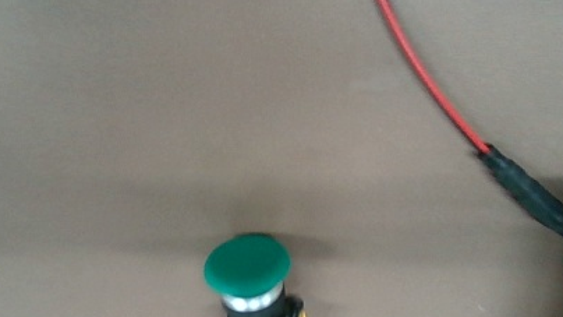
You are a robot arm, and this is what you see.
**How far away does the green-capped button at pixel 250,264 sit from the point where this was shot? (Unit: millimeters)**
About 236 millimeters

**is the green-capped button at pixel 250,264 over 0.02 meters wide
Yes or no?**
Yes

